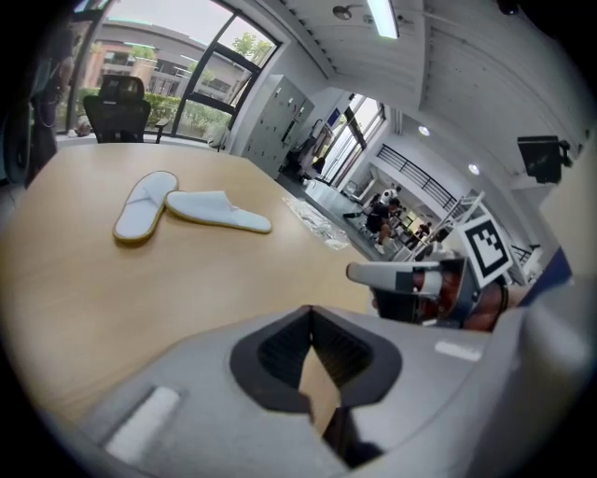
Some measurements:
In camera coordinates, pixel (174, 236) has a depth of 7.5 in.
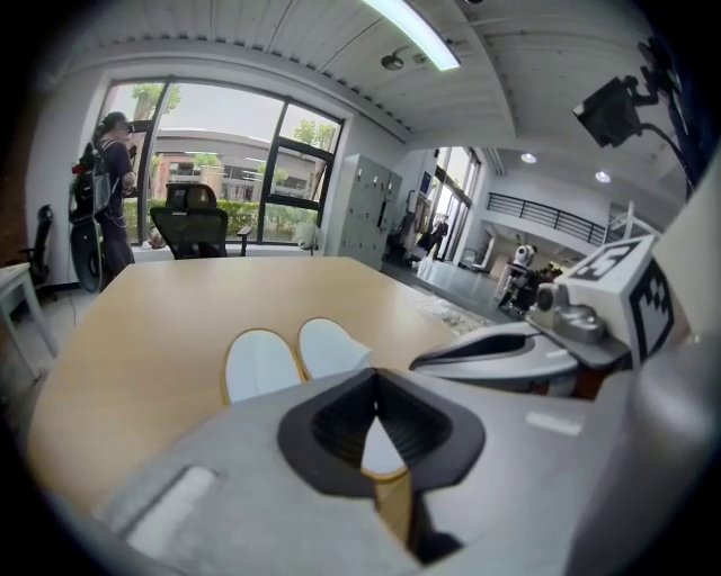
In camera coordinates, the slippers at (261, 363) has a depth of 7.9 in.
